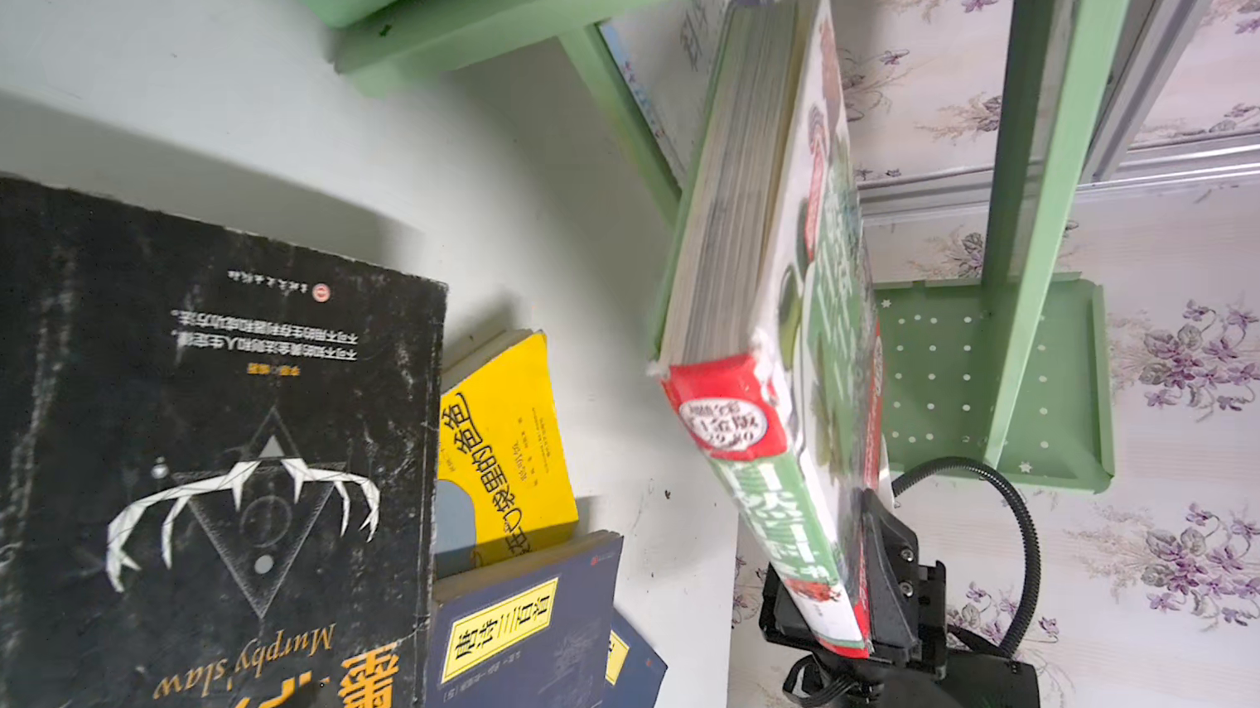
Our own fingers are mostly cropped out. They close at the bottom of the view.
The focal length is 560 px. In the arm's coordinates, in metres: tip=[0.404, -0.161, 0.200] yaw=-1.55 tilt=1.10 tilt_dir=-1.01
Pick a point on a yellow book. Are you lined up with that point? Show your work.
Yellow book: at (505, 497)
Where the gripper would land if lowered straight down: (184, 560)
Offset right in the picture ≈ 0.167 m
Offset up in the picture ≈ -0.007 m (measured parallel to the ground, though from here the point appears above the landing spot)
Picture right, in the arm's axes = (cos(yaw), sin(yaw)) = (cos(-1.55), sin(-1.55)) = (0.021, -1.000)
Picture up, in the arm's axes = (-sin(yaw), cos(yaw)) = (1.000, 0.021)
Move = offset right * picture right + offset up * picture up = 0.167 * (0.021, -1.000) + (-0.007) * (1.000, 0.021) = (-0.003, -0.167) m
Target = tip + move = (0.404, -0.161) + (-0.003, -0.167) = (0.401, -0.328) m
Distance to move = sqrt((-0.003)^2 + (-0.167)^2) = 0.167 m
Lined up (within 0.02 m)? 0.167 >= 0.02, so no
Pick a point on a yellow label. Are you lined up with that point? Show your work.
Yellow label: at (494, 628)
Where the gripper would land if lowered straight down: (184, 560)
Offset right in the picture ≈ 0.145 m
Offset up in the picture ≈ -0.070 m
Picture right, in the arm's axes = (cos(yaw), sin(yaw)) = (cos(-1.55), sin(-1.55)) = (0.021, -1.000)
Picture up, in the arm's axes = (-sin(yaw), cos(yaw)) = (1.000, 0.021)
Move = offset right * picture right + offset up * picture up = 0.145 * (0.021, -1.000) + (-0.070) * (1.000, 0.021) = (-0.067, -0.146) m
Target = tip + move = (0.404, -0.161) + (-0.067, -0.146) = (0.337, -0.307) m
Distance to move = sqrt((-0.067)^2 + (-0.146)^2) = 0.161 m
Lined up (within 0.02 m)? 0.161 >= 0.02, so no
